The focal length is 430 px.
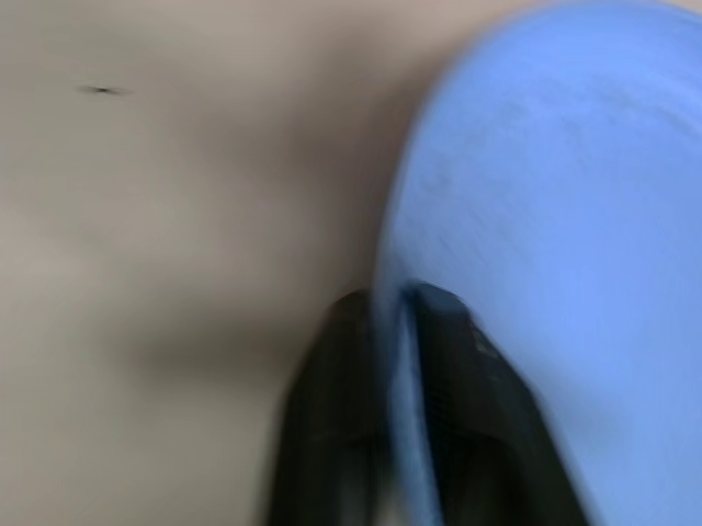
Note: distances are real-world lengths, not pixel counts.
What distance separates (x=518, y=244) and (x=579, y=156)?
0.130ft

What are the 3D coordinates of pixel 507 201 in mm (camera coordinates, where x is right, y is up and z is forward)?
(45, 17, 119)

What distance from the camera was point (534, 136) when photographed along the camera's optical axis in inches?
4.95

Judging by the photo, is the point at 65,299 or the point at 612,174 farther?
the point at 612,174

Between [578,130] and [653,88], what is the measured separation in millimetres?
38

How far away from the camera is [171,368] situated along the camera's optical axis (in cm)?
9.9

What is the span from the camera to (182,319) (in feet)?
0.334

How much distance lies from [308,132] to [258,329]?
0.055 m

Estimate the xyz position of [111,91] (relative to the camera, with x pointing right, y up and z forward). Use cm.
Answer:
(-5.9, 4.3, 10.7)

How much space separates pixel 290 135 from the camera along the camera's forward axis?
0.383 feet

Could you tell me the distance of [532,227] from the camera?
0.120 meters

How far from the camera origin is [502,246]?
11.5 centimetres

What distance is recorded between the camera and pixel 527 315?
0.113 m

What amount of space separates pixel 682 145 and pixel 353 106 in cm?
11.7

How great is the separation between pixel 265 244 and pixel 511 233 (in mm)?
66

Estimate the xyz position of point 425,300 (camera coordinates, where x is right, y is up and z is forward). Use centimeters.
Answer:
(1.5, -0.7, 8.3)

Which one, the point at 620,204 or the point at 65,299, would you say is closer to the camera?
the point at 65,299

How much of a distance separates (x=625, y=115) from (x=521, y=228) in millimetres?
61

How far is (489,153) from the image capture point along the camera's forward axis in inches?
4.69

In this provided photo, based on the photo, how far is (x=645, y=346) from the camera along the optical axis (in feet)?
0.413
